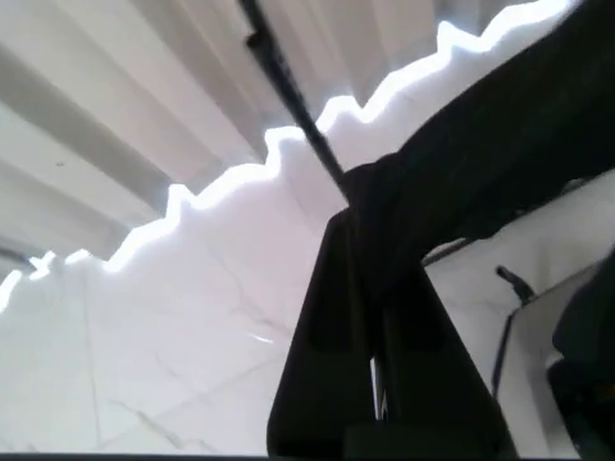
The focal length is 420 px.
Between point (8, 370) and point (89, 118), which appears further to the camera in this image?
point (8, 370)

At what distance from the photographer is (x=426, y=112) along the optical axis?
1213 mm

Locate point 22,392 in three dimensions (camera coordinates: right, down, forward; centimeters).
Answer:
(-84.7, 48.4, 126.4)

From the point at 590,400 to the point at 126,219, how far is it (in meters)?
1.193

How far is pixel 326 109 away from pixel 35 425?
48.93 inches

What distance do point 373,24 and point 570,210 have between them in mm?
670

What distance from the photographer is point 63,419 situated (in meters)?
1.193

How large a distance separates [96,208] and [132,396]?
1.725 feet

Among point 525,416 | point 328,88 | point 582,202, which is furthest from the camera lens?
point 328,88

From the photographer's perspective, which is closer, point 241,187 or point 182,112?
point 182,112

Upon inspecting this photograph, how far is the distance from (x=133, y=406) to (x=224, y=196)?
2.100ft

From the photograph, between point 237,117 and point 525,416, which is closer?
point 525,416

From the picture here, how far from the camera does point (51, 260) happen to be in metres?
1.360

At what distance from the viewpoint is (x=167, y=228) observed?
1.313 m

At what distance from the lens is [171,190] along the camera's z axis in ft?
4.128

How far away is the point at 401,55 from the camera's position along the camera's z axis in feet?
3.745

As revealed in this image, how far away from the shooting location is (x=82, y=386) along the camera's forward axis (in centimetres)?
121.2

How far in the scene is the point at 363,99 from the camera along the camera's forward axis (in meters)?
1.202

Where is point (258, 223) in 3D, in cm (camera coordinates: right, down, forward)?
(-14.1, -1.9, 123.3)

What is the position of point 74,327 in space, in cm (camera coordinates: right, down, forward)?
(-70.5, 29.6, 129.0)

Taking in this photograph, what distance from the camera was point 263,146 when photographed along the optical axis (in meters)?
1.232

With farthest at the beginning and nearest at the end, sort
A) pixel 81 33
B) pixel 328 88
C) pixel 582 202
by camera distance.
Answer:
pixel 328 88 > pixel 582 202 > pixel 81 33

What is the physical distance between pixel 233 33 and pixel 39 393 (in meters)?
1.154
